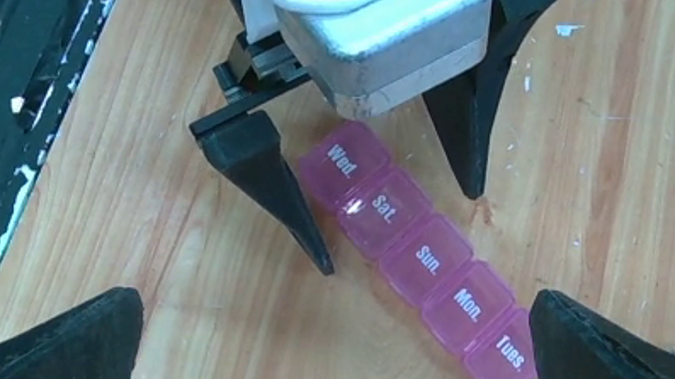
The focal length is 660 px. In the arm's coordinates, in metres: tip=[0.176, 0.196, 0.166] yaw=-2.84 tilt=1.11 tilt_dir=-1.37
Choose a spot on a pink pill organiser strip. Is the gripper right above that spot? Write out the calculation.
Pink pill organiser strip: at (422, 255)
Going straight down, the gripper lands at: (277, 343)
Offset right in the image ≈ 0.061 m
Offset up in the image ≈ 0.038 m
Image right, in the arm's axes = (cos(yaw), sin(yaw)) = (cos(-2.84), sin(-2.84)) = (-0.955, -0.297)
Image up, in the arm's axes = (-sin(yaw), cos(yaw)) = (0.297, -0.955)
Move = offset right × image right + offset up × image up = 0.061 × (-0.955, -0.297) + 0.038 × (0.297, -0.955) = (-0.047, -0.054) m
Goal = tip + move = (0.176, 0.196) + (-0.047, -0.054) = (0.129, 0.142) m
Distance to move = √((-0.047)² + (-0.054)²) = 0.072 m
Lined up (within 0.02 m)? 0.072 ≥ 0.02, so no
